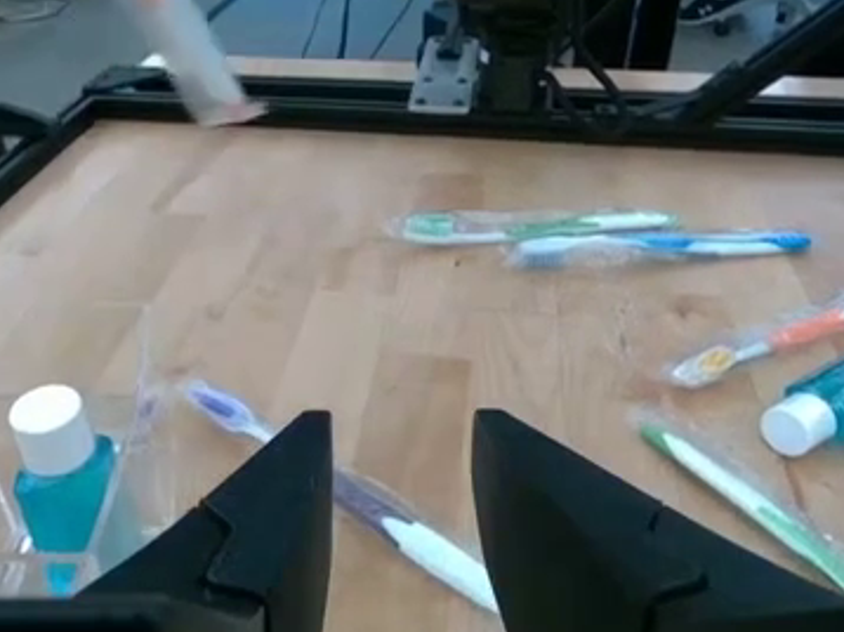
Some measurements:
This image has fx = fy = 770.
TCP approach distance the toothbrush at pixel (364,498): 17.6 cm
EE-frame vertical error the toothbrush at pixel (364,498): Down: 13.0 cm
